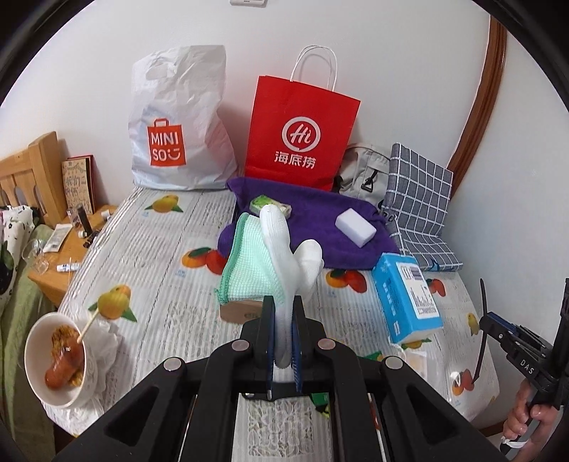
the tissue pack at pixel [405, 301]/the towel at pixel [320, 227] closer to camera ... tissue pack
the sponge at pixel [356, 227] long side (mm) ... 85
